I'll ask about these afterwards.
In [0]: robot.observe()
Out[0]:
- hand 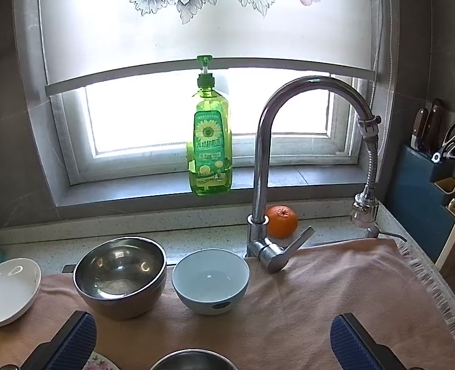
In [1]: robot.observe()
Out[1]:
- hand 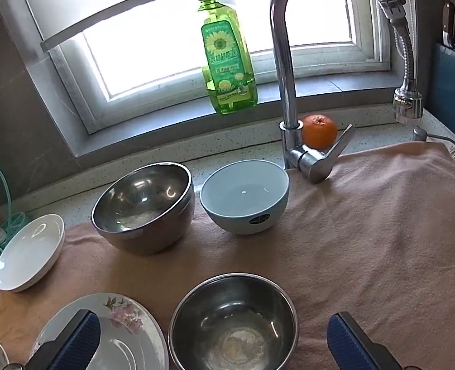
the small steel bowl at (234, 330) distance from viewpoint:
24.7 cm
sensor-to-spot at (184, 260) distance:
33.8 cm
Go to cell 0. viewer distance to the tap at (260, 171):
42.7 cm
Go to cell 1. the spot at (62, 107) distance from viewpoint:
54.5 cm
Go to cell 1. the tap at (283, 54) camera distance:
33.7 cm
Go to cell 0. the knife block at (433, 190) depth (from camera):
48.3 cm
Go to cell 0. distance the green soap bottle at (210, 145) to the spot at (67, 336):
47.6 cm
